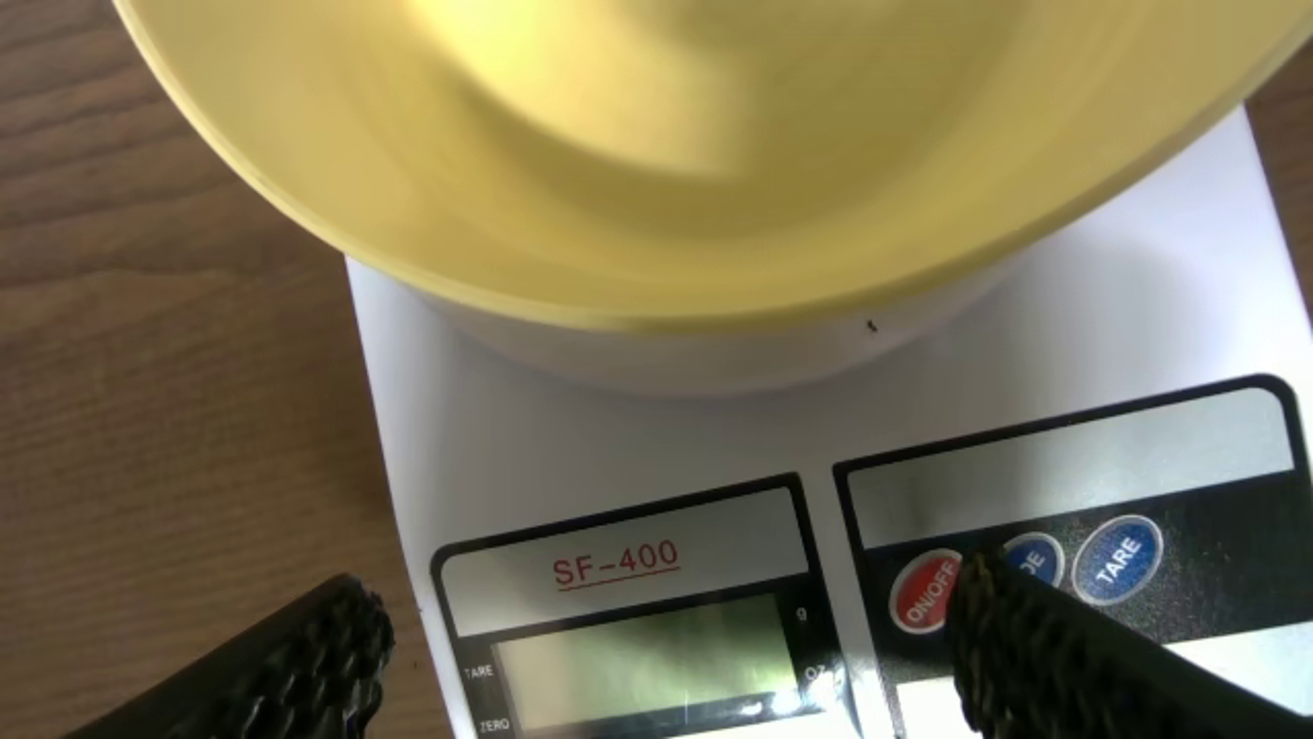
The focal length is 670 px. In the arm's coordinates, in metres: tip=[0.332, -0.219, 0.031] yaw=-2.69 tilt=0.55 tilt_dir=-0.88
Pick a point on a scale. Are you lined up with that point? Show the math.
Scale: at (618, 462)
Spot straight below the gripper: (673, 579)
Gap right in the picture ≈ -0.010 m
Gap up in the picture ≈ 0.019 m
Picture right, in the arm's axes = (cos(yaw), sin(yaw)) = (cos(-2.69), sin(-2.69)) = (-0.900, -0.436)
Picture up, in the arm's axes = (-sin(yaw), cos(yaw)) = (0.436, -0.900)
Move = gap right × picture right + gap up × picture up = -0.010 × (-0.900, -0.436) + 0.019 × (0.436, -0.900) = (0.017, -0.013) m
New position = tip + move = (0.332, -0.219) + (0.017, -0.013) = (0.349, -0.232) m
Length of the move = √(0.017² + (-0.013)²) = 0.021 m
Lined up (within 0.02 m)? 0.021 ≥ 0.02, so no
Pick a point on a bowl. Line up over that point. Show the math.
Bowl: at (698, 165)
Spot straight below the gripper: (673, 579)
Gap right in the picture ≈ 0.005 m
Gap up in the picture ≈ 0.064 m
Picture right, in the arm's axes = (cos(yaw), sin(yaw)) = (cos(-2.69), sin(-2.69)) = (-0.900, -0.436)
Picture up, in the arm's axes = (-sin(yaw), cos(yaw)) = (0.436, -0.900)
Move = gap right × picture right + gap up × picture up = 0.005 × (-0.900, -0.436) + 0.064 × (0.436, -0.900) = (0.023, -0.060) m
New position = tip + move = (0.332, -0.219) + (0.023, -0.060) = (0.355, -0.279) m
Length of the move = √(0.023² + (-0.060)²) = 0.064 m
Already lined up (within 0.02 m)? 0.064 ≥ 0.02, so no
